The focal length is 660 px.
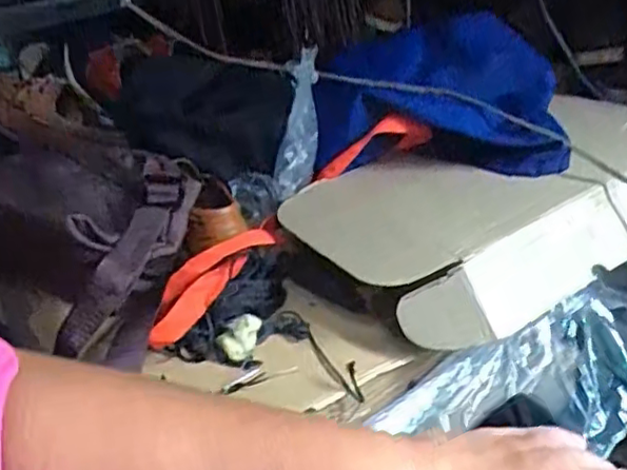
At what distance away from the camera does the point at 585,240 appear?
0.57 m

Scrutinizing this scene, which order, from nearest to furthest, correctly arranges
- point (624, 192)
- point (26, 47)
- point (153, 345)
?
point (153, 345)
point (624, 192)
point (26, 47)

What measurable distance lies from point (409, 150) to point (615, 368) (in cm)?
30.4

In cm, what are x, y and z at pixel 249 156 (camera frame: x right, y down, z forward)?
(-7.9, -9.7, 81.2)

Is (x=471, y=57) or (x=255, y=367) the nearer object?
(x=255, y=367)

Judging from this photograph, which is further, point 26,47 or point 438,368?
point 26,47

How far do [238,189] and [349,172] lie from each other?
11.5cm

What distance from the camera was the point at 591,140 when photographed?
0.67 m

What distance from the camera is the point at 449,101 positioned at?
25.33 inches

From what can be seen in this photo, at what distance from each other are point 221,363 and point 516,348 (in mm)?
267

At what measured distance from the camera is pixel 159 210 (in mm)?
594

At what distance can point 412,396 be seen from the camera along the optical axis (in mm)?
549

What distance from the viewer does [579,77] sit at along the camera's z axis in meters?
0.77

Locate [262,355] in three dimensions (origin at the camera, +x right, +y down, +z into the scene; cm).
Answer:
(-4.2, 9.9, 53.9)

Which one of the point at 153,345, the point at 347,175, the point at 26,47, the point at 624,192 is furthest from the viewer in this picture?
the point at 26,47

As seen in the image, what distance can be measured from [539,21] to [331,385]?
19.91 inches

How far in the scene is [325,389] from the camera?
0.51 m

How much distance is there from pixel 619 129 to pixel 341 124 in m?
0.29

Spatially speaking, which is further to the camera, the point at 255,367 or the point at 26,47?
the point at 26,47

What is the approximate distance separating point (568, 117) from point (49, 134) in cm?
62.4

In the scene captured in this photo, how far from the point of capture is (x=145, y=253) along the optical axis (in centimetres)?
57.5

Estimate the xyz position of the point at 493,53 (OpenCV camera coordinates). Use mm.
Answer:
(197, -199, 714)

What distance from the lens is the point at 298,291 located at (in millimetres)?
613
